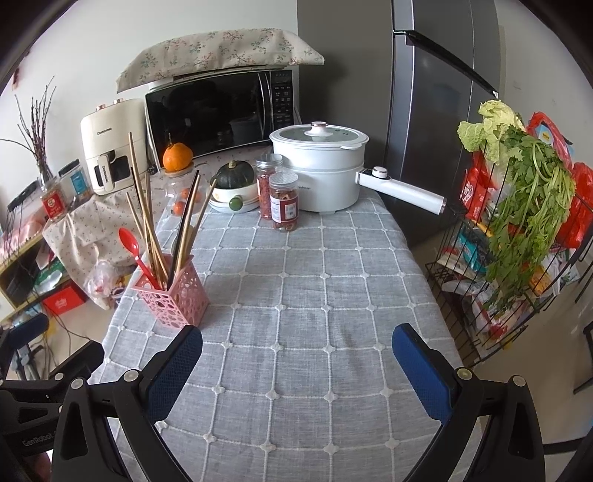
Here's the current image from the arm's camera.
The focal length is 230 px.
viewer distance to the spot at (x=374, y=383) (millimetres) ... 249
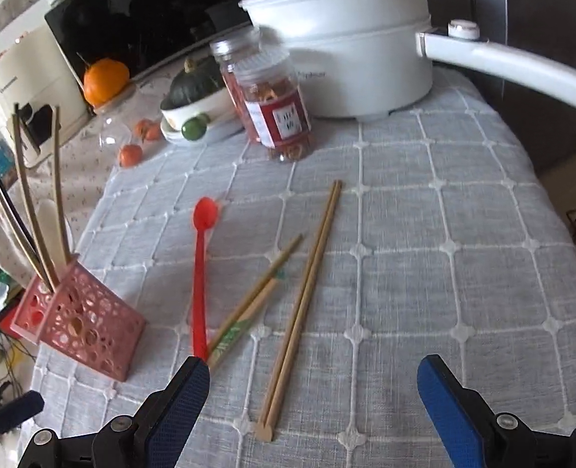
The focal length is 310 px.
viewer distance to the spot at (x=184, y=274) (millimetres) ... 277
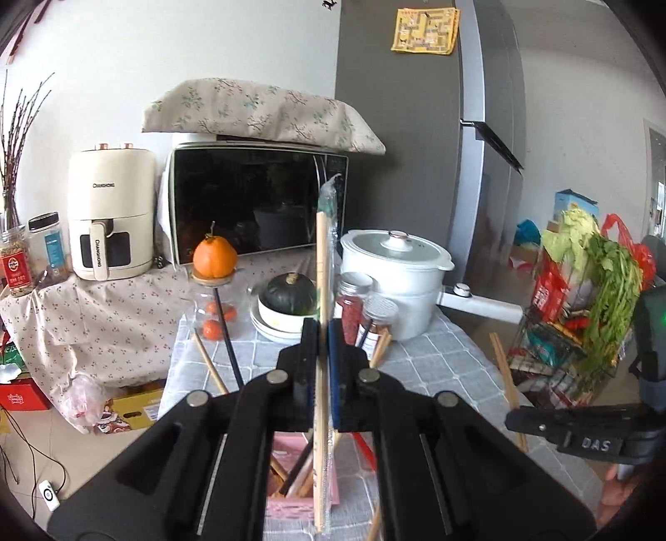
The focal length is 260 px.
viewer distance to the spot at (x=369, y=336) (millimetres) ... 390
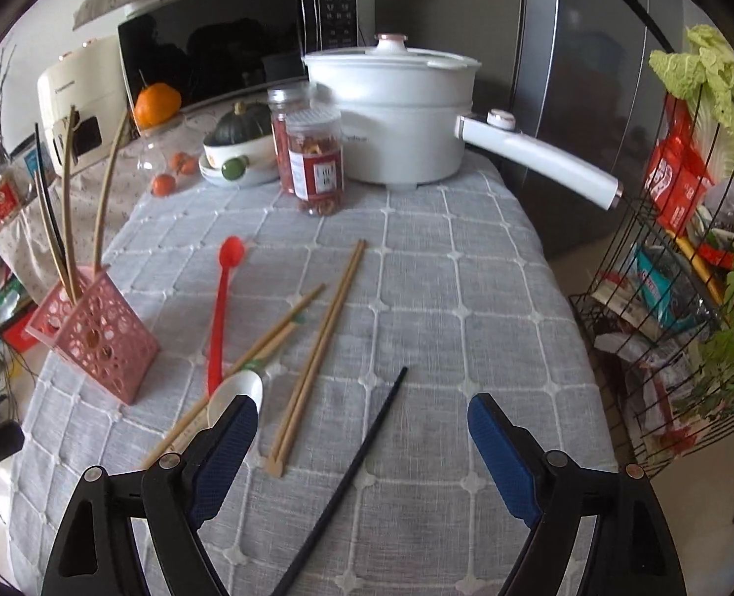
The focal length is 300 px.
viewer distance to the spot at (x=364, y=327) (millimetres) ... 240
